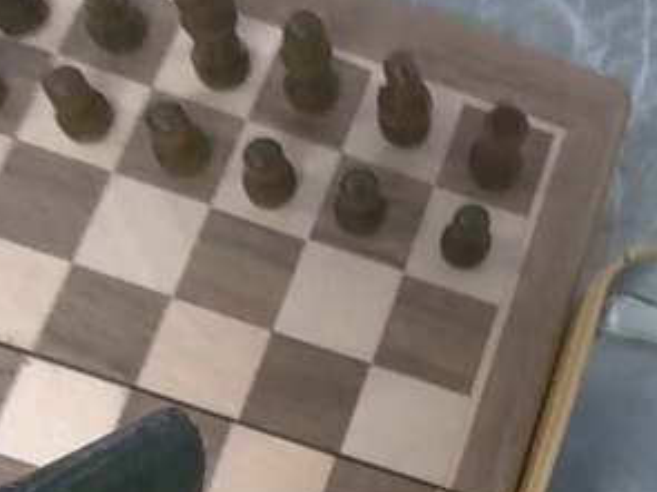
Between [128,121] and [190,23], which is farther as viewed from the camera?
[128,121]

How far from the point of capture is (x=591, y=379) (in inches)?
11.87

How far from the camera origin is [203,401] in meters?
0.284

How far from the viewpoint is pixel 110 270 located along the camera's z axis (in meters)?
0.297

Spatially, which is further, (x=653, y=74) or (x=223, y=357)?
(x=653, y=74)

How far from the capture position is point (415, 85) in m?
0.278

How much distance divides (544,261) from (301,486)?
0.099m

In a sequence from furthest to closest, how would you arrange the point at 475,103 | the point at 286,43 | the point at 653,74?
the point at 653,74
the point at 475,103
the point at 286,43

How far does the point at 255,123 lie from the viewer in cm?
30.9

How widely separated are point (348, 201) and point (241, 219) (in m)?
0.036

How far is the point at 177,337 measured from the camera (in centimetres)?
29.0

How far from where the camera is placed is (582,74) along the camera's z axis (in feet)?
1.017

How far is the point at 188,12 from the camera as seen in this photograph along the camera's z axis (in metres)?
0.277

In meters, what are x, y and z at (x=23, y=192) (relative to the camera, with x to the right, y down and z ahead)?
(-0.087, -0.015, 0.305)

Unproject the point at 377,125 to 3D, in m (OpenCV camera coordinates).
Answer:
(0.016, -0.037, 0.301)

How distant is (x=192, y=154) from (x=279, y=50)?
0.152ft

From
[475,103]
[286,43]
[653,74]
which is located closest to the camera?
[286,43]

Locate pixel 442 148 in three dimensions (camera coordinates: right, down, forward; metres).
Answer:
(0.036, -0.031, 0.304)

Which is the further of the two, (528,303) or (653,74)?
(653,74)

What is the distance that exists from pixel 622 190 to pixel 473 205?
0.078 metres

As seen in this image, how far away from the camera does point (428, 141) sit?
305 millimetres

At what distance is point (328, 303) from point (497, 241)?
2.17 inches

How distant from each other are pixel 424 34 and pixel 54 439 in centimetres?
16.5
